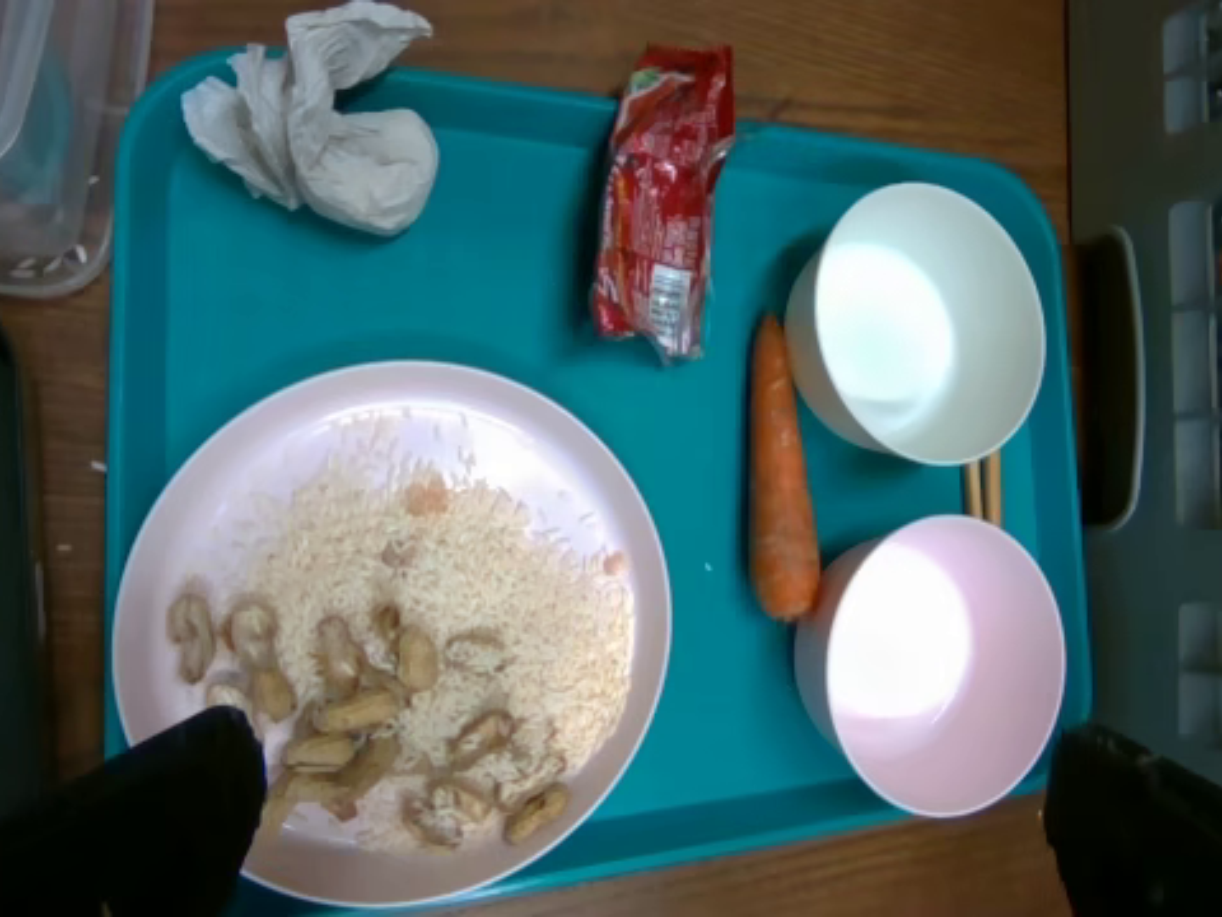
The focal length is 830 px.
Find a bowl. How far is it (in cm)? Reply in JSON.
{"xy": [927, 638], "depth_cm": 37.1}
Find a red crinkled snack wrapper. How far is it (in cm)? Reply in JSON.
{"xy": [673, 123], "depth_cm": 33.7}
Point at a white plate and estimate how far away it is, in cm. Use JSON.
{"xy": [459, 416], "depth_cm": 30.5}
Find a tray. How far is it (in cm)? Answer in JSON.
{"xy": [266, 296], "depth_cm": 29.7}
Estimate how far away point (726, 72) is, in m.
0.335
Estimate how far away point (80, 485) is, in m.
0.271
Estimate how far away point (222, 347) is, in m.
0.290
